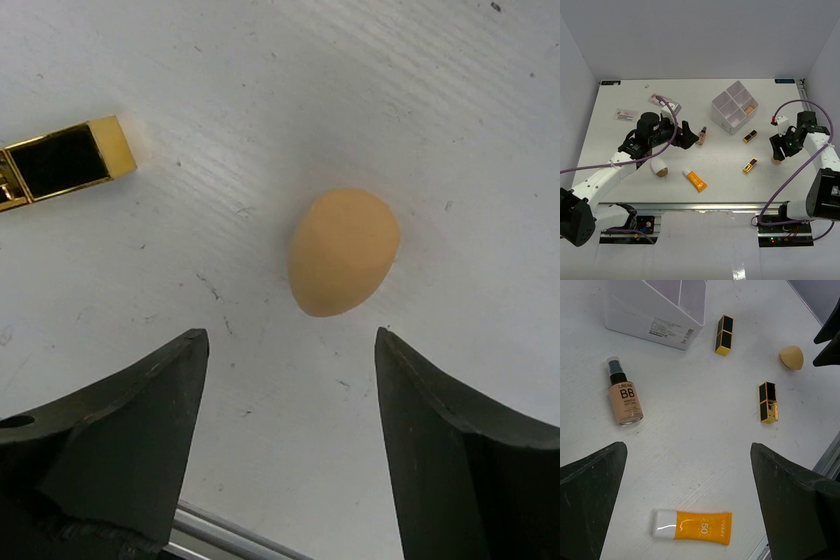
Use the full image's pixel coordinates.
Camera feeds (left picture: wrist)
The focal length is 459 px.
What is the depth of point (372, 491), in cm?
26.8
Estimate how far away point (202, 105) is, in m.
0.181
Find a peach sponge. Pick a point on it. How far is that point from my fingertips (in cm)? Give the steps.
Where the fingertips would meet: at (290, 337), depth ≈ 14.9 cm
Peach sponge: at (342, 250), depth ≈ 17.1 cm
Ahead = object depth − fingertip depth = 17.1 − 14.9 = 2.2 cm
Right of the fingertips ≈ 1.9 cm
Down from the fingertips ≈ -3.0 cm
Total distance = √(ahead² + right² + down²) = √(2.2² + 1.9² + (-3.0)²) = 4.2 cm
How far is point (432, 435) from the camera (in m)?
0.083
